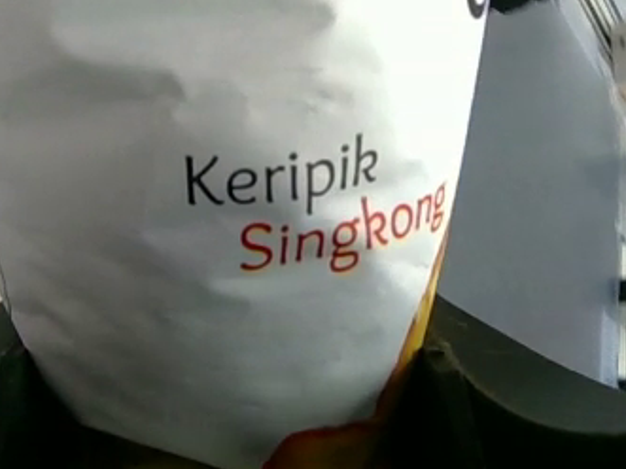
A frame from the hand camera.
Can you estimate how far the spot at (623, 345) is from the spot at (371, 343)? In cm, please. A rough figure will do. roughly 78 cm
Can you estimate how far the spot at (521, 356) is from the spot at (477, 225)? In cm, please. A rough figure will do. roughly 48 cm
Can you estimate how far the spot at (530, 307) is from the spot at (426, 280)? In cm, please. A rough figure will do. roughly 56 cm
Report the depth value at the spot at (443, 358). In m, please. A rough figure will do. Roughly 0.09 m from the viewpoint.
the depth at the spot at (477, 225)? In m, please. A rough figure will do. It's roughly 0.56 m from the lens.
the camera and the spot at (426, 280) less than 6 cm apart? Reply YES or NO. NO
